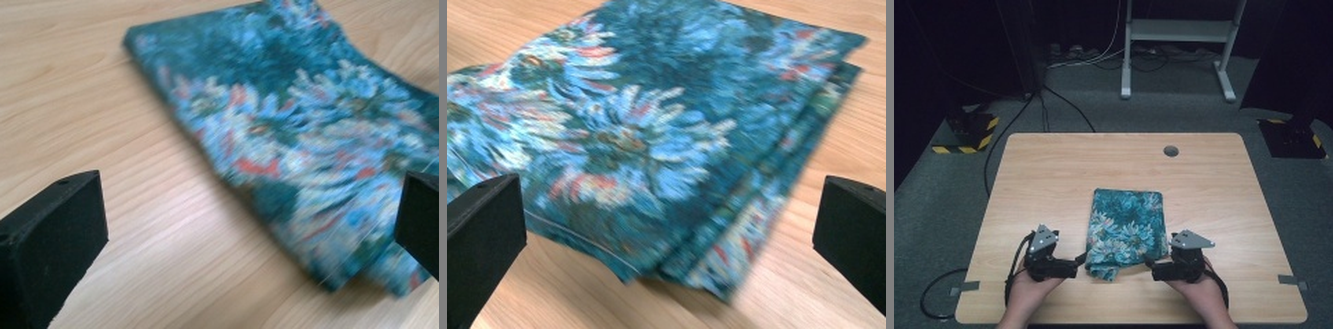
Operator: please estimate depth for the spot at <536, 104>
Give it in cm. Roughly is fine. Reply in plain English.
Robot: I'd say 17 cm.
Operator: Any idea how far the spot at <536, 104> is from the stacked cloth at <639, 136>? Give it in cm. Roughly is fine. Reply in plain English.
Robot: I get 7 cm.
Operator: Let me know the depth of the spot at <607, 108>. Give it in cm. Roughly is fine. Reply in plain English.
Robot: Around 18 cm.
Operator: How far is the stacked cloth at <639, 136> from where the picture was taken? Give it in cm. Roughly is fine. Reply in plain English.
Robot: Somewhere near 17 cm.
Operator: Tell me how far it is between the spot at <460, 104> and the spot at <512, 117>. Give it in cm. Roughly is fine. Reply in plain English.
Robot: I'd say 3 cm.
Operator: In this picture, how far from the camera is the spot at <669, 197>? Give it in cm. Roughly is fine. Reply in plain English.
Robot: The depth is 14 cm.
Operator: please estimate depth for the spot at <768, 289>
Give it in cm. Roughly is fine. Reply in plain English.
Robot: Close to 13 cm.
